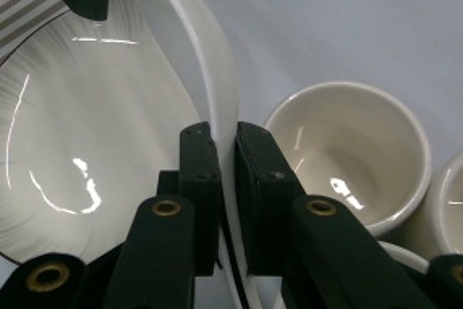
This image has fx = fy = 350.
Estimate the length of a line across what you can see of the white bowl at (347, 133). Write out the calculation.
Actual size ~ 6.0 cm
Opposite edges: (282, 102), (425, 192)
Size in pixels = sqrt((425 - 282)**2 + (192 - 102)**2) = 169 px
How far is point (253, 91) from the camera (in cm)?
23.0
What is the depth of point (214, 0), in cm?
27.1
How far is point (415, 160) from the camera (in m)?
0.127
